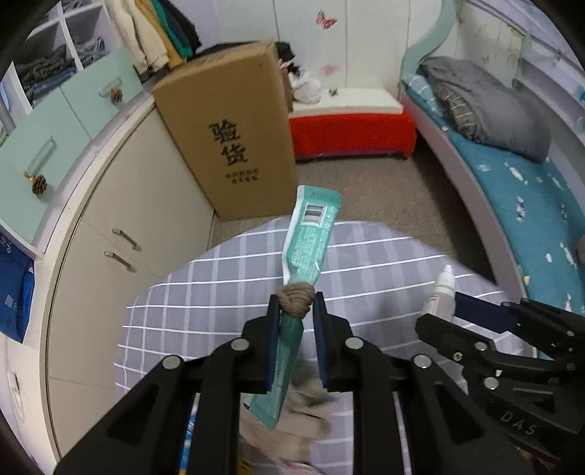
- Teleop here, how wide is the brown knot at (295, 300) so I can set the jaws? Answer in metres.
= 0.021
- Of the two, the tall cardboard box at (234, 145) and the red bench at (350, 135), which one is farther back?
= red bench
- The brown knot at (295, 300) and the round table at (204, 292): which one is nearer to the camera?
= brown knot
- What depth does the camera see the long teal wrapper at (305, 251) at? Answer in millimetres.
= 133
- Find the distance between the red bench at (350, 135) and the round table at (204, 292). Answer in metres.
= 1.178
